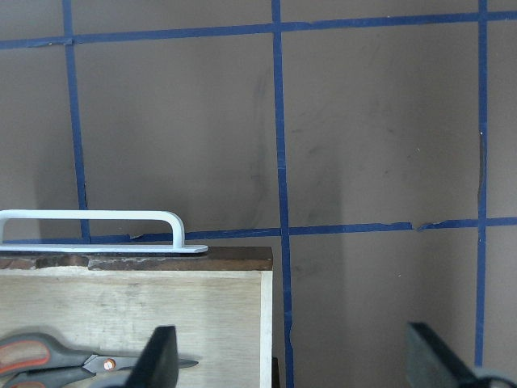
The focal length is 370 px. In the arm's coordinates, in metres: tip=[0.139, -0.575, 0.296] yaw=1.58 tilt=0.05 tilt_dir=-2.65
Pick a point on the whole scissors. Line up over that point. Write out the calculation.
Whole scissors: pixel (42, 363)
Going straight down, the gripper lands at: (276, 230)
Offset right in the image ≈ -0.220 m
Offset up in the image ≈ -0.104 m
Image right, in the arm's axes = (cos(yaw), sin(yaw)) = (cos(1.58), sin(1.58)) = (-0.009, 1.000)
Image up, in the arm's axes = (-sin(yaw), cos(yaw)) = (-1.000, -0.009)
Move = offset right · image right + offset up · image up = -0.220 · (-0.009, 1.000) + (-0.104) · (-1.000, -0.009) = (0.106, -0.219) m
Target = tip + move = (0.139, -0.575) + (0.106, -0.219) = (0.245, -0.794) m
Distance to move = √(0.106² + (-0.219)²) = 0.243 m
Lined up already (within 0.02 m)? 0.243 ≥ 0.02, so no
